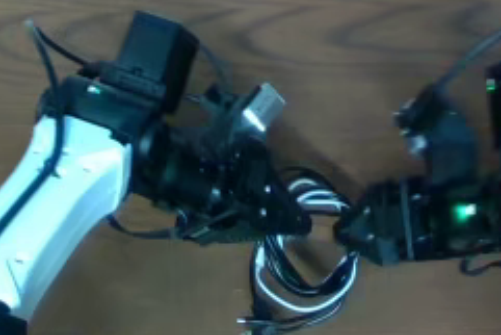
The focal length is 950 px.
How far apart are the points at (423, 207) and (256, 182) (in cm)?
13.1
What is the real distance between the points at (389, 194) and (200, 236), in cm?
15.6
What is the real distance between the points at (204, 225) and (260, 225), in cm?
4.5
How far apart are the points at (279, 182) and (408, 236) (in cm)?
12.0
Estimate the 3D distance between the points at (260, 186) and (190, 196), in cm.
6.5
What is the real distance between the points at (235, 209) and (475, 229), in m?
0.177
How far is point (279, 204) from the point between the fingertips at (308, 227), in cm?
3.3
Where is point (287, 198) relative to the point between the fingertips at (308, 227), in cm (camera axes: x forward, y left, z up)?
-2.0, 2.0, 2.3
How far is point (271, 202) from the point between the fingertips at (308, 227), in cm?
3.9
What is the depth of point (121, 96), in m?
0.647
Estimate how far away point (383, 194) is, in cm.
73.6
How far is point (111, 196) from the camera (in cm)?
62.4
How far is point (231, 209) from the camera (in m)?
0.727
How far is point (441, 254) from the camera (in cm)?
73.7
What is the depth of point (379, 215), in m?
0.741
